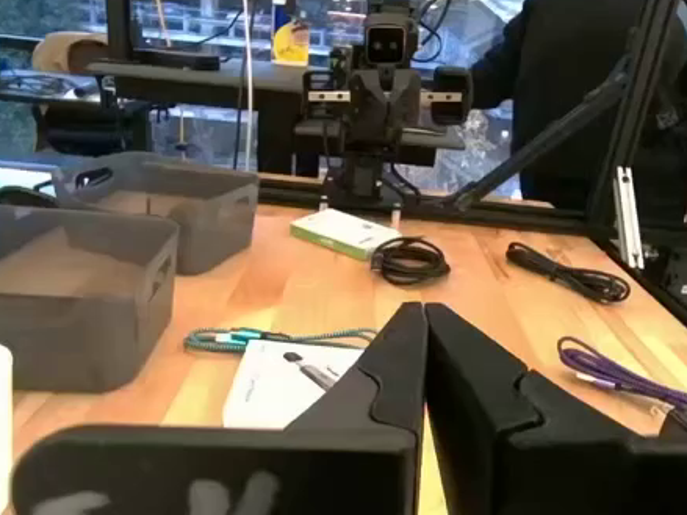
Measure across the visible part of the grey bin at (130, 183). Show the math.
True size ≈ 21.2 cm
Opposite edges: (56, 192), (252, 231)
Size in pixels = √((252 − 56)² + (231 − 192)²) = 200 px
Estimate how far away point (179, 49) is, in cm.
114.5
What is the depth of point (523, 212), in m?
0.798
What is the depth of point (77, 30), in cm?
310.6
